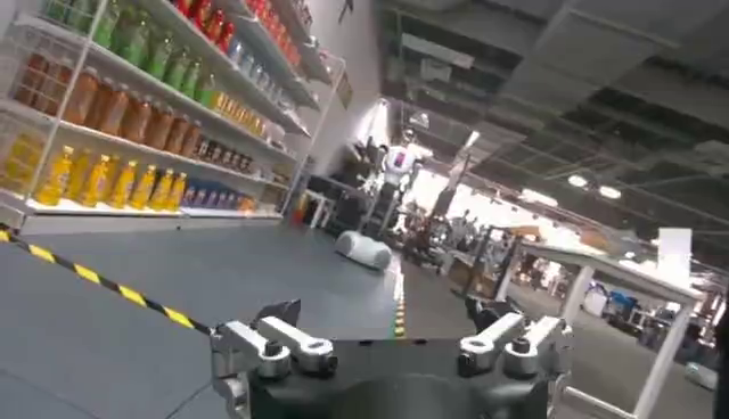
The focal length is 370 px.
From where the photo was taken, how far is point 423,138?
6406 millimetres

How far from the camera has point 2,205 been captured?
1.252m
